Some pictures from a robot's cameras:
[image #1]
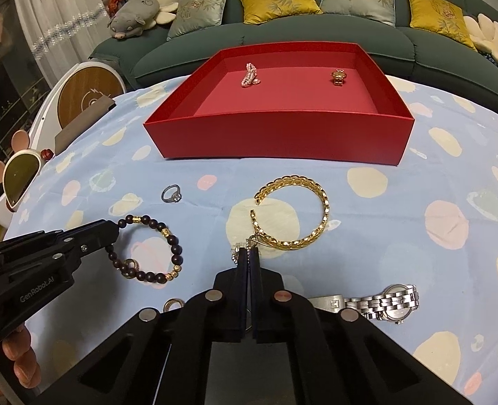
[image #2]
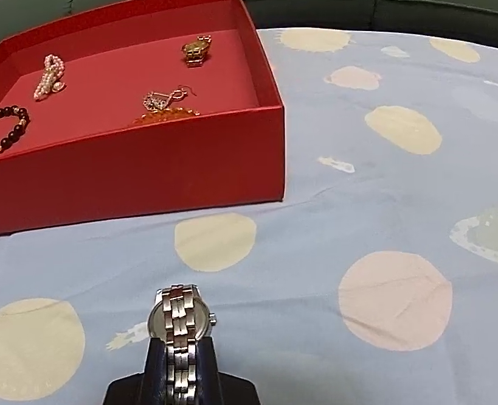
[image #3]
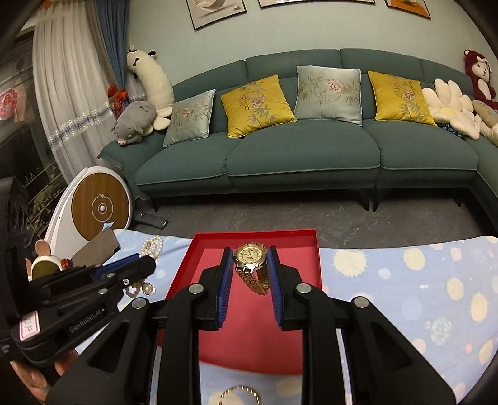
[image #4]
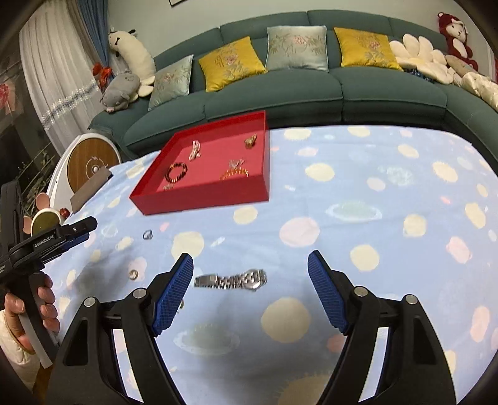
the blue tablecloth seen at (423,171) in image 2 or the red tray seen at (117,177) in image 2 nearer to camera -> red tray
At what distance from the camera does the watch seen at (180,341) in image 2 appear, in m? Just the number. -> 0.117
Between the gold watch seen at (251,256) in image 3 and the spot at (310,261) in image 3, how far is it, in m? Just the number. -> 0.244
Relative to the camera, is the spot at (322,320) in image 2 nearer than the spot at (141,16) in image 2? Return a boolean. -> true
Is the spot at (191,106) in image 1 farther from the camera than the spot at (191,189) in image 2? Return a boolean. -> true
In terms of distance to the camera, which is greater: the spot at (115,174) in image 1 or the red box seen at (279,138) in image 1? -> spot at (115,174) in image 1
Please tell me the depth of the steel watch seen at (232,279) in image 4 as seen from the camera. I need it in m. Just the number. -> 0.199
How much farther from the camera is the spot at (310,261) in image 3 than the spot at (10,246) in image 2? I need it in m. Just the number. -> 0.151
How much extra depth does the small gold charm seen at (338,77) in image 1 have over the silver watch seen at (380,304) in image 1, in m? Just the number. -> 0.143
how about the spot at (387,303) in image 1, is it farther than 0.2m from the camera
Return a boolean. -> false
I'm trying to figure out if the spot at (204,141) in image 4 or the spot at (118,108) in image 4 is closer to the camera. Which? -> spot at (204,141) in image 4
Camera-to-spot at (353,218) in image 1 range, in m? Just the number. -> 0.138
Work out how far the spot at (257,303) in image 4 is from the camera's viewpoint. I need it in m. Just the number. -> 0.173
